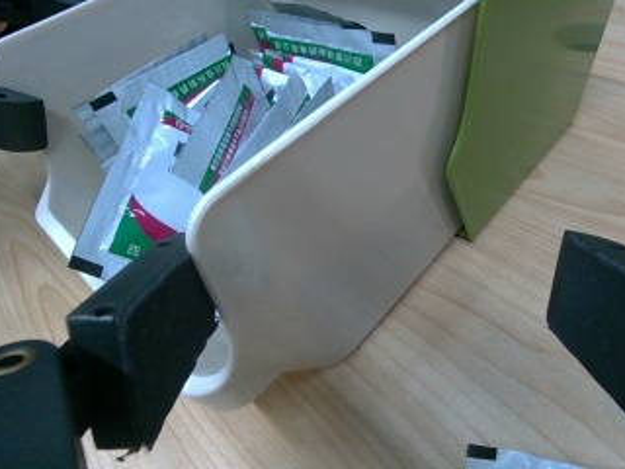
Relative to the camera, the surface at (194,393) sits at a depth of 4.4 inches.
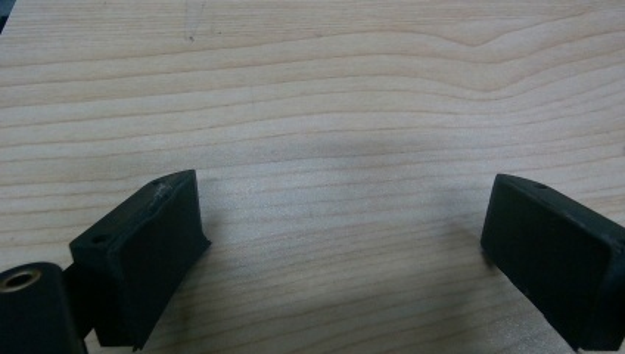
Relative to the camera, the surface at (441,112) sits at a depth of 4.7 inches.
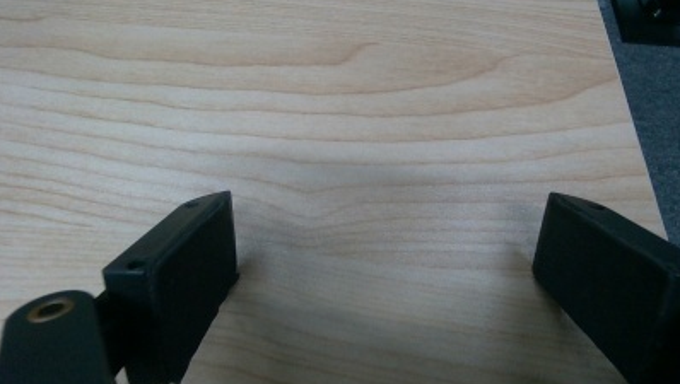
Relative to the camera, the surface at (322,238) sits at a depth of 4.2 inches.
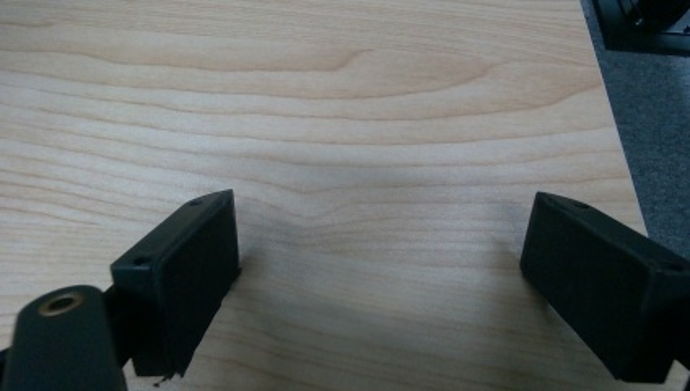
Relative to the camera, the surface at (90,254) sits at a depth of 4.1 inches.
